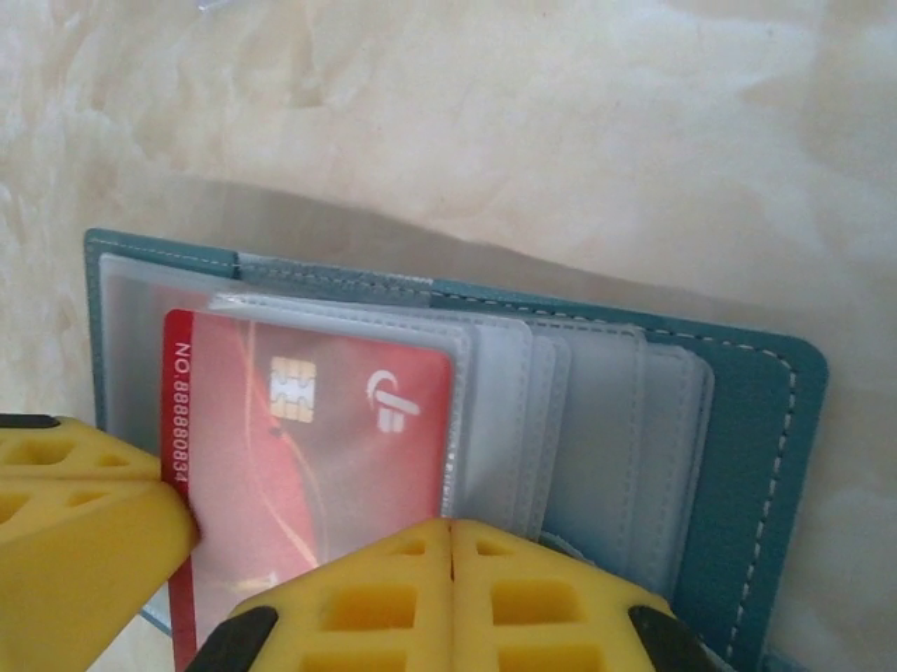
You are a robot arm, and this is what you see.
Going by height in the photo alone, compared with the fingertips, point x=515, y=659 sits lower.
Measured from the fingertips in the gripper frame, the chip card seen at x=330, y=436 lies 0.021 metres left, 0.017 metres up and 0.009 metres forward.
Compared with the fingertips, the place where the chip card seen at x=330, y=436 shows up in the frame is higher.
